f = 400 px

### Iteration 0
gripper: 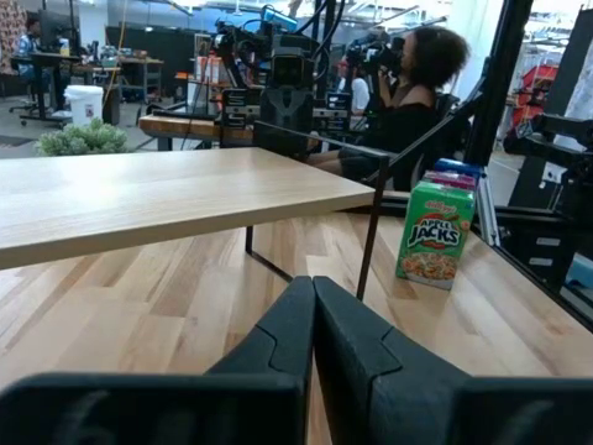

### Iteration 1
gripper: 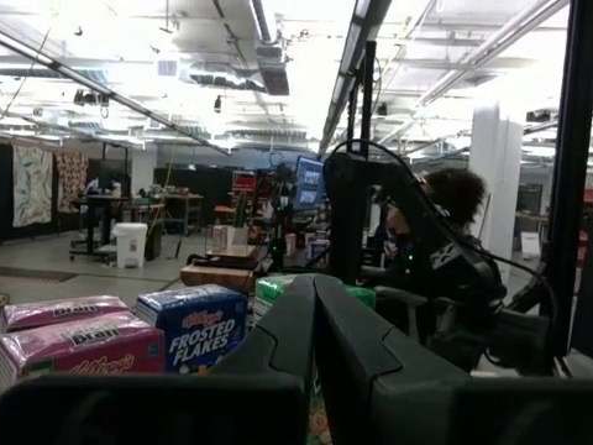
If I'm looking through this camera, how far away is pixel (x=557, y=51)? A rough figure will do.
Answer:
4.17 meters from the camera.
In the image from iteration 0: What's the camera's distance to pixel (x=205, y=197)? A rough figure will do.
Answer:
0.31 meters.
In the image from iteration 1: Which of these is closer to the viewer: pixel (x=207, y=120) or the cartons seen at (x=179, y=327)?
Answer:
The cartons seen at (x=179, y=327) is closer.
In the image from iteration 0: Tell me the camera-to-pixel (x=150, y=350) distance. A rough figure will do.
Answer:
Pixel (x=150, y=350) sits about 0.35 meters away.
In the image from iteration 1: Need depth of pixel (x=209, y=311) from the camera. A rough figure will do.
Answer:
The camera is 0.29 meters from pixel (x=209, y=311).
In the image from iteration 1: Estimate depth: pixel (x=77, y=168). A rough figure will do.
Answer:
5.24 meters.
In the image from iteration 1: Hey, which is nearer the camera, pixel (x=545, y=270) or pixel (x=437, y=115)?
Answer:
It looks like pixel (x=545, y=270) is nearer.
